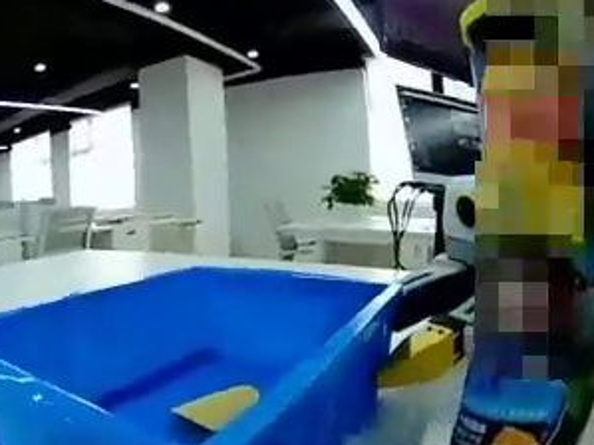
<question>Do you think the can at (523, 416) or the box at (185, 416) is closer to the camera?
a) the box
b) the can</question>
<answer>b</answer>
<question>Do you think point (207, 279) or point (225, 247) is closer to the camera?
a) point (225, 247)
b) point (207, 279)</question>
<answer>b</answer>
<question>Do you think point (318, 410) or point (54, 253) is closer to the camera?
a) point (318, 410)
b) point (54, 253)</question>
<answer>a</answer>
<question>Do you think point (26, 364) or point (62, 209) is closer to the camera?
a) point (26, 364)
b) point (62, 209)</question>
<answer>a</answer>
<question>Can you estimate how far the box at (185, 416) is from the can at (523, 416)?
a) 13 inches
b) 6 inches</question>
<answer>b</answer>
